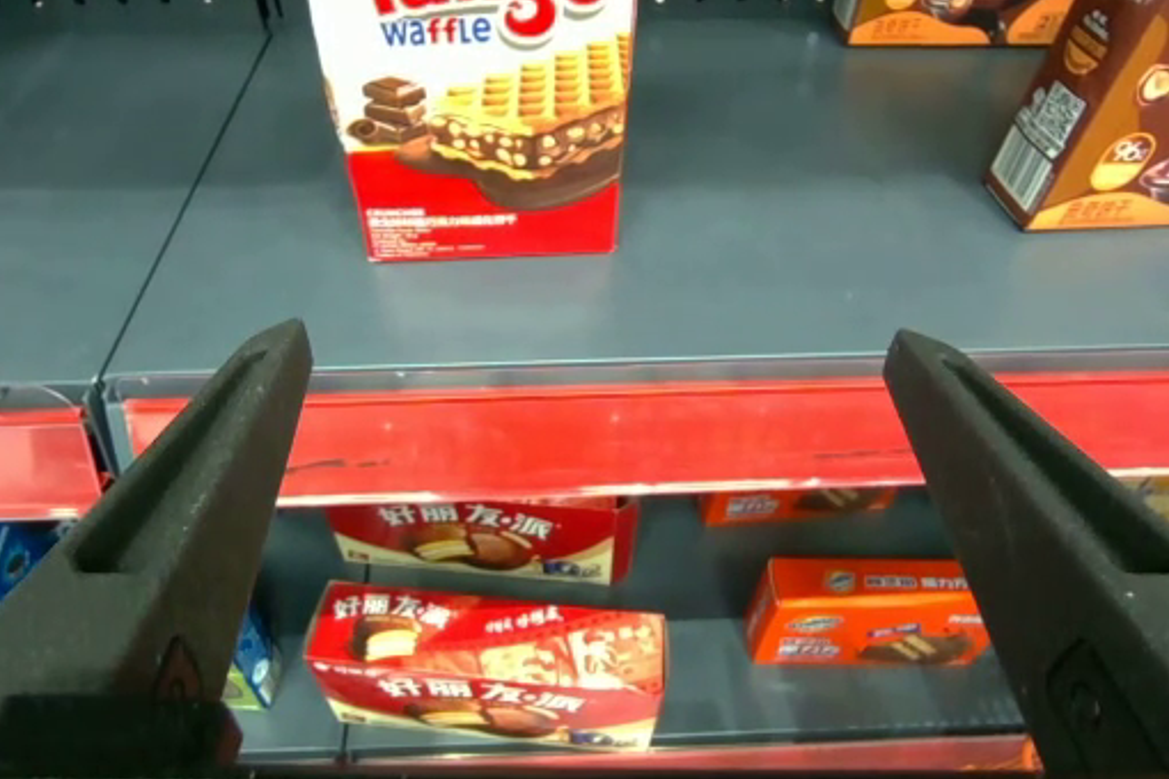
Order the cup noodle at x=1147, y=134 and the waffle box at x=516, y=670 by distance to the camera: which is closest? the cup noodle
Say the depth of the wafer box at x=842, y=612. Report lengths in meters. approximately 0.524 meters
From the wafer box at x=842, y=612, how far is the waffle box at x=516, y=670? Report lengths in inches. approximately 9.2 inches
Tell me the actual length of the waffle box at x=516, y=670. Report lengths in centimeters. approximately 22.4 centimeters
